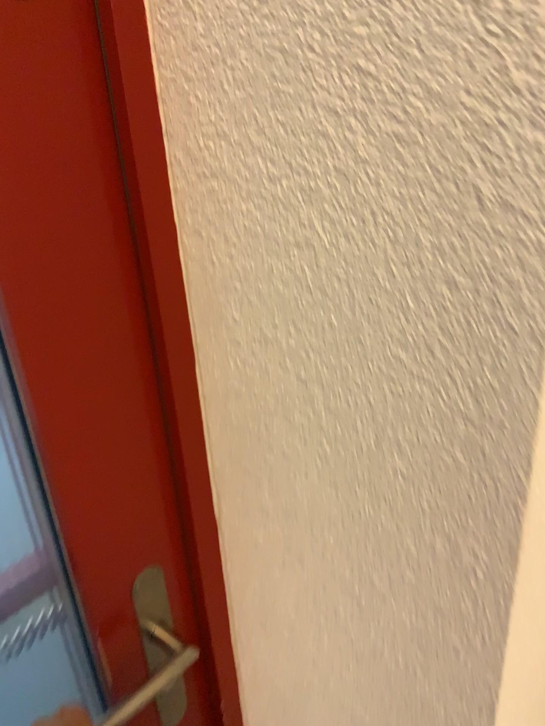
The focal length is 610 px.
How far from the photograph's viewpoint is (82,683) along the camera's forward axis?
1.95ft

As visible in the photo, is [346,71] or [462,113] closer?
[462,113]

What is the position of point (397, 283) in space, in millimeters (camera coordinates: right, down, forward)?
(78, -44, 378)

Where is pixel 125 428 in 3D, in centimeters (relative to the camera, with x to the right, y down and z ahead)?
(-13, 7, 55)

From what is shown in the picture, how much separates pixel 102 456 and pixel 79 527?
6cm

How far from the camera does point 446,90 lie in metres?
0.31

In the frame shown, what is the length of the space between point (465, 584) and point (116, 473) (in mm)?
312

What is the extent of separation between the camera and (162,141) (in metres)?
0.48

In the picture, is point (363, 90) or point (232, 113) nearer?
point (363, 90)

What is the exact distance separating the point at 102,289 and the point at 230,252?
0.11 meters

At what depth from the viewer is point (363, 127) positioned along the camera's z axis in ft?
1.15

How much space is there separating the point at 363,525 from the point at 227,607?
0.27 meters

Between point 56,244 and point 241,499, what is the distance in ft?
0.98

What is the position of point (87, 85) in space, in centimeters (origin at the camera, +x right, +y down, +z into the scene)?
(-13, -20, 44)

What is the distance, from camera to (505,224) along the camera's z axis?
311mm

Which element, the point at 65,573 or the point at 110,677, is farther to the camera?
the point at 110,677

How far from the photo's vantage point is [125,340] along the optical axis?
0.53 metres

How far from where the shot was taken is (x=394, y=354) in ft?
1.29

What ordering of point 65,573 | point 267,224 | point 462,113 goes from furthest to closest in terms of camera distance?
1. point 65,573
2. point 267,224
3. point 462,113

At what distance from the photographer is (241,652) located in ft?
2.28

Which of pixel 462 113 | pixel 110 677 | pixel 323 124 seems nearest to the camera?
pixel 462 113

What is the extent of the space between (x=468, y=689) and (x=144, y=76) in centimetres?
51

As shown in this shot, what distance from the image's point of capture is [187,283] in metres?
0.52
